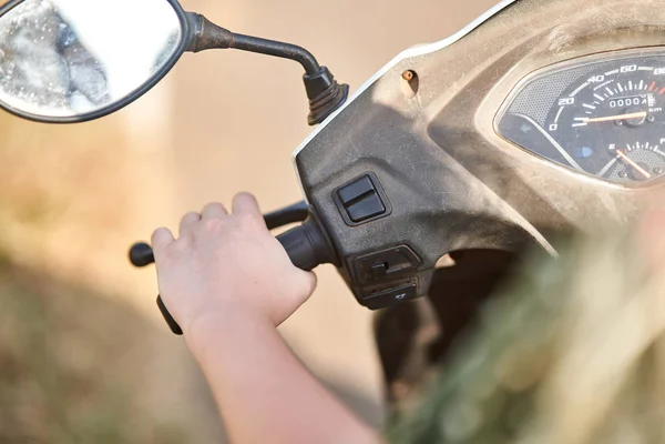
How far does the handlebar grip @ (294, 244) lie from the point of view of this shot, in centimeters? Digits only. 76.3
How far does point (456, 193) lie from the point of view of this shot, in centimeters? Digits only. 76.1
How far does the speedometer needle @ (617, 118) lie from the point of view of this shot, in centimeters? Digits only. 75.8
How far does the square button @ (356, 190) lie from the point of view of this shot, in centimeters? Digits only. 75.7
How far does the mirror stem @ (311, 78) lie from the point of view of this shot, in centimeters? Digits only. 76.9
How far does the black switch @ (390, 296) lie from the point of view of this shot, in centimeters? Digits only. 79.4
